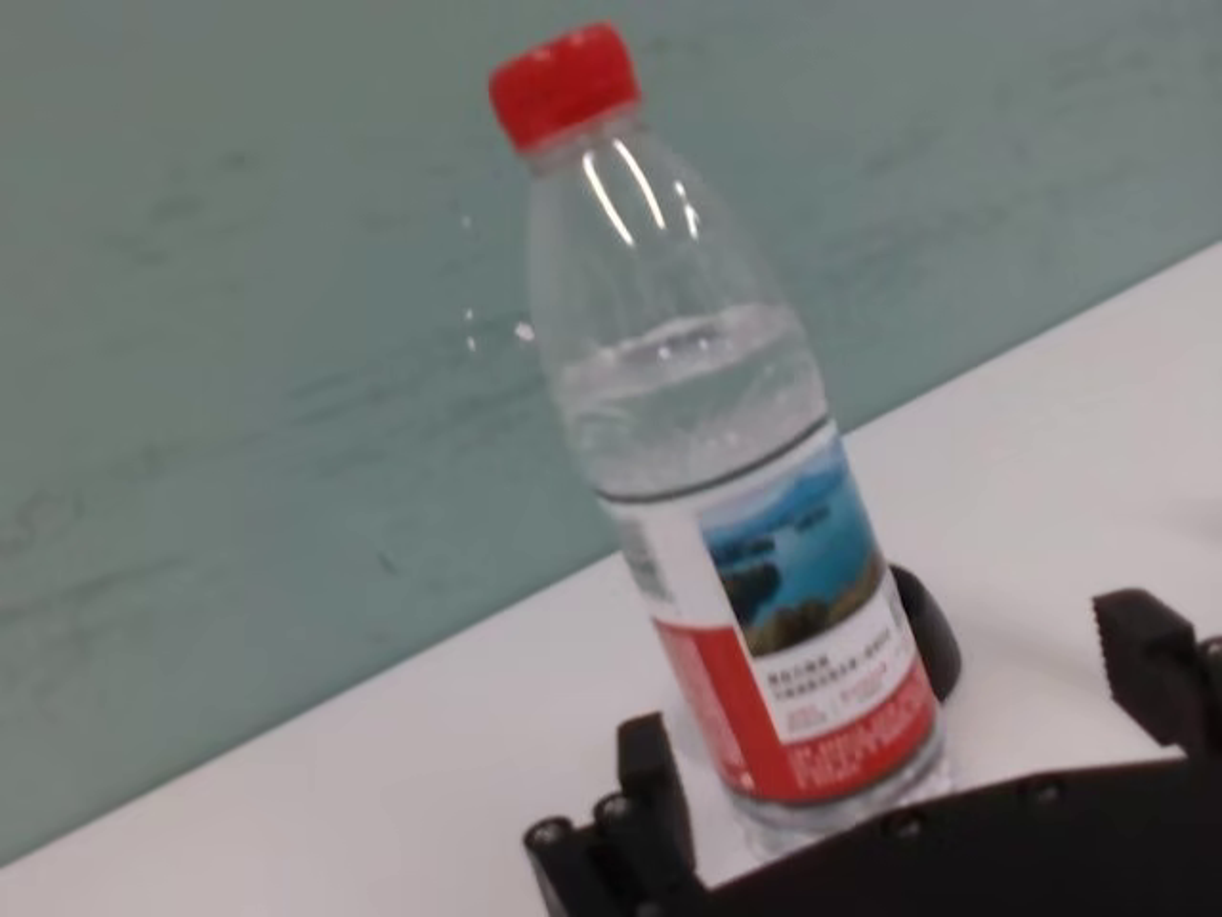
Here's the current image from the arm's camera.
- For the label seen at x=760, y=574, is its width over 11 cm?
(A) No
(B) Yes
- (A)
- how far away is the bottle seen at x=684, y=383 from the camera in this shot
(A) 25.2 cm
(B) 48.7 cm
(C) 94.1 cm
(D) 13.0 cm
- (A)
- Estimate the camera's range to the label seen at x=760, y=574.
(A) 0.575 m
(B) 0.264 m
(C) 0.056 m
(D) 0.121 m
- (B)
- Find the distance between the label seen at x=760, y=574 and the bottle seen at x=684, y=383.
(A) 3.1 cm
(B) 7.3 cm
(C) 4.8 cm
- (C)
